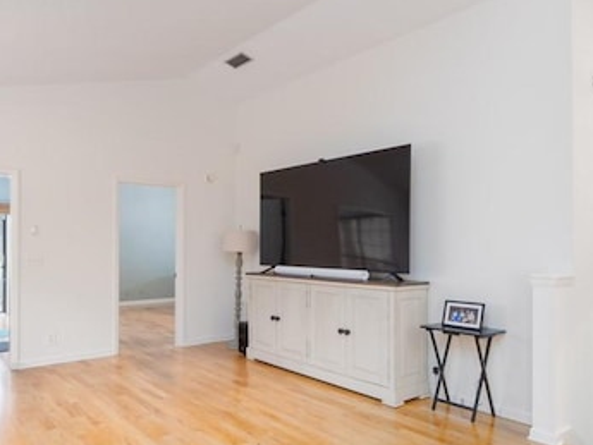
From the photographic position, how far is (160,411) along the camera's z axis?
3.58m

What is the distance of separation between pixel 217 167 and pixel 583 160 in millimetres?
3901

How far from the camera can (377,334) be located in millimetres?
4117

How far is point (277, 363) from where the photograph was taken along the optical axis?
5009mm

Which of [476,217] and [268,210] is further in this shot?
[268,210]

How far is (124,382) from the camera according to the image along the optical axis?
431 cm

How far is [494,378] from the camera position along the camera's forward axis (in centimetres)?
393

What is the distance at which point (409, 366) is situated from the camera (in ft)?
13.5

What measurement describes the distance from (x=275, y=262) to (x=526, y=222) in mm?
2478

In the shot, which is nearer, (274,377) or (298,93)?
(274,377)

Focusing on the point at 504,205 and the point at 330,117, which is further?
the point at 330,117

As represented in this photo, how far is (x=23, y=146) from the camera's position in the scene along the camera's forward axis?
15.5 ft

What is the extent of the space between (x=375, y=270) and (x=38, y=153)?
354 cm

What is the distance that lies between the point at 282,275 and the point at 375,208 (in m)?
1.26

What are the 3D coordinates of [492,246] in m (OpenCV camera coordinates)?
(1.44, 0.19, 4.03)

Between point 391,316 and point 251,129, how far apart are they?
326 cm

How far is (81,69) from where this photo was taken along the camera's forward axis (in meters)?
4.51

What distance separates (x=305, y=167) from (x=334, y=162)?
378mm

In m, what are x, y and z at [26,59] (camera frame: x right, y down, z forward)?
(-2.23, -1.35, 3.82)

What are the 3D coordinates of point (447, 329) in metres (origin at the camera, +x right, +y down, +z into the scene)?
(1.08, 0.79, 3.85)

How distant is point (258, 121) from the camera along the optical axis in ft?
20.4
